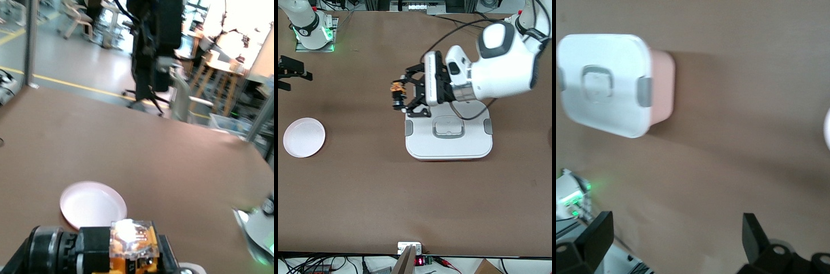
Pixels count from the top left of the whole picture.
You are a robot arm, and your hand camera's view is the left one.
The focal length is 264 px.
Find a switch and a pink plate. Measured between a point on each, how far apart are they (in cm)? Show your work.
Switch: at (113, 266), depth ~ 12.3 cm
Pink plate: at (93, 204), depth ~ 78.7 cm
Offset across the image ~ 12.8 cm
Depth offset = 78.7 - 12.3 = 66.4 cm
Straight-line distance = sqrt(offset across the image**2 + depth offset**2) = sqrt(12.8**2 + 66.4**2) = 67.6 cm
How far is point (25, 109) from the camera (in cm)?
120.4
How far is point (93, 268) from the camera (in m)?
0.122
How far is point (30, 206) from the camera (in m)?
0.738
